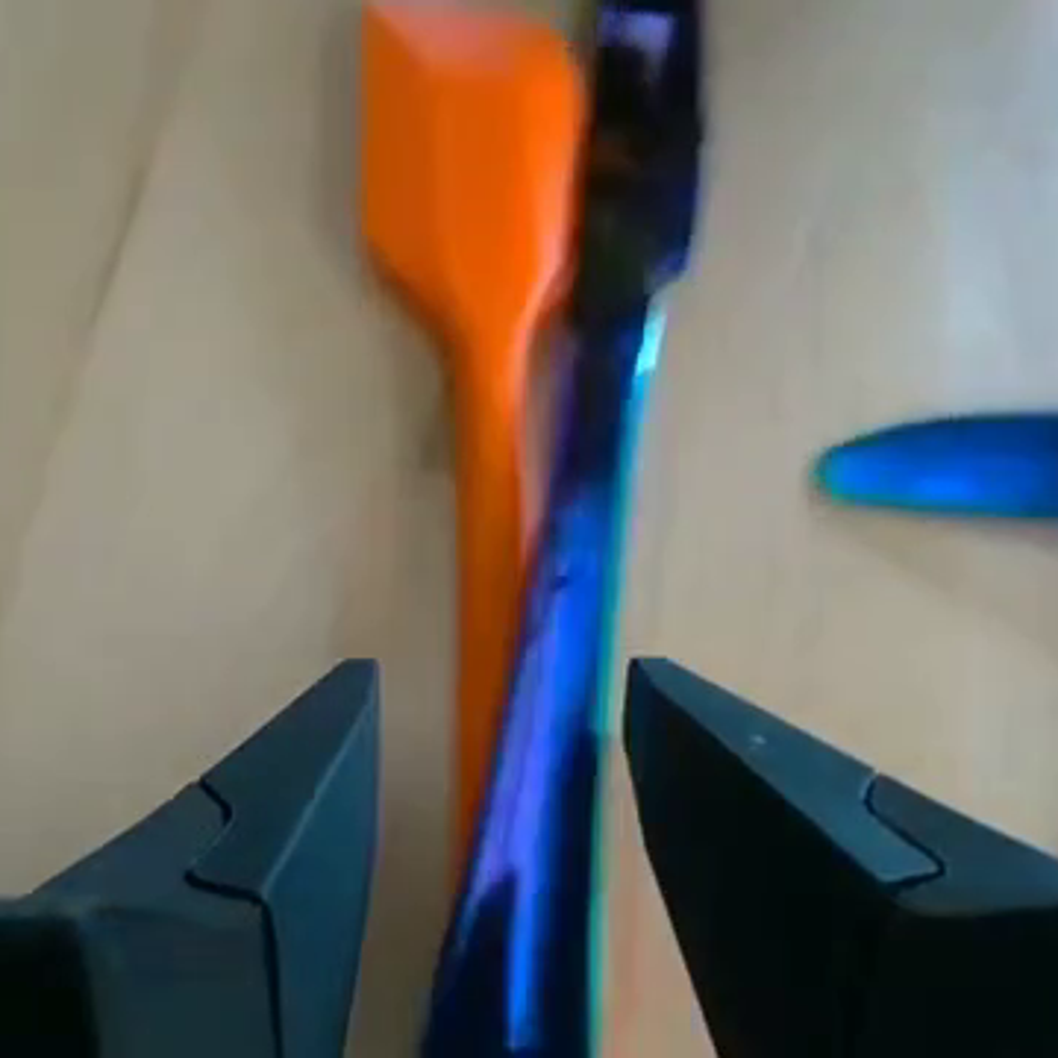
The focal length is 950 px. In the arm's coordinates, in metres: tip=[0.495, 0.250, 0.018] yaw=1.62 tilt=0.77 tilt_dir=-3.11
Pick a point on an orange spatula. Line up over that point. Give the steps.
Orange spatula: pixel (471, 74)
Going straight down, the gripper lands at: (510, 706)
Offset right in the image: about -0.003 m
Offset up in the image: about 0.101 m
Image right, in the arm's axes = (cos(yaw), sin(yaw)) = (cos(1.62), sin(1.62)) = (-0.049, 0.999)
Image up, in the arm's axes = (-sin(yaw), cos(yaw)) = (-0.999, -0.049)
Move = offset right * image right + offset up * image up = -0.003 * (-0.049, 0.999) + 0.101 * (-0.999, -0.049) = (-0.101, -0.008) m
Target = tip + move = (0.495, 0.250) + (-0.101, -0.008) = (0.394, 0.242) m
Distance to move = sqrt((-0.101)^2 + (-0.008)^2) = 0.101 m
Lined up before the move (within 0.02 m)? 0.101 >= 0.02, so no
